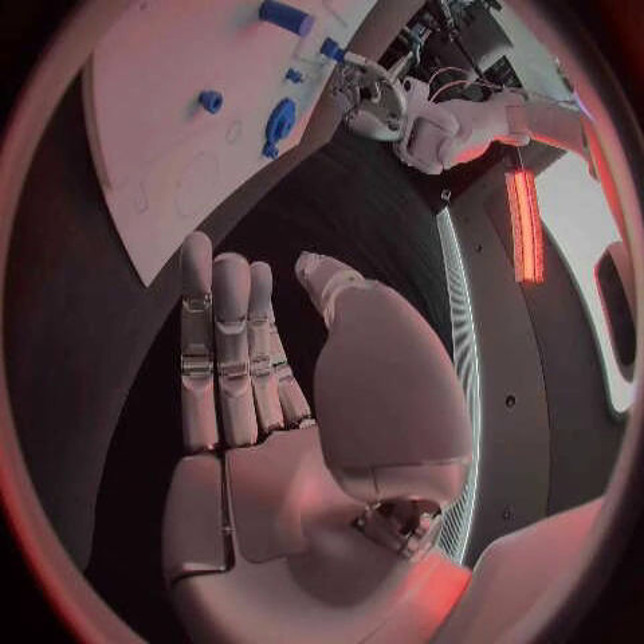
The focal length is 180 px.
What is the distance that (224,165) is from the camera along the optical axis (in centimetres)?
17.6

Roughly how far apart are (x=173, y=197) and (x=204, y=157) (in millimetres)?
46

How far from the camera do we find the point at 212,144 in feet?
0.436

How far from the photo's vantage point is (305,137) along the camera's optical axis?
37.7 cm

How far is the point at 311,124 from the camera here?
350mm

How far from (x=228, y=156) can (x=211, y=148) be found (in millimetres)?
40

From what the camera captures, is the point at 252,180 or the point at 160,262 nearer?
the point at 160,262

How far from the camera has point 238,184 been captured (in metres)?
0.238

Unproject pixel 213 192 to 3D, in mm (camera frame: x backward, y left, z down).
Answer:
(-191, 135, -133)

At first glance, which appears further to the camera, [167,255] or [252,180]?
[252,180]

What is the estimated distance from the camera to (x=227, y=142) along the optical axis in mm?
152

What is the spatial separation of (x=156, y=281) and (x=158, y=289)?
0.056 feet

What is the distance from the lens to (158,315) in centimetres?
21.3

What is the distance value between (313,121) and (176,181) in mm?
385

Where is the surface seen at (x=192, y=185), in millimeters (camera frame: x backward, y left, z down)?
(-146, 134, -115)

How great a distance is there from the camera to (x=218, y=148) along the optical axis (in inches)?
5.68

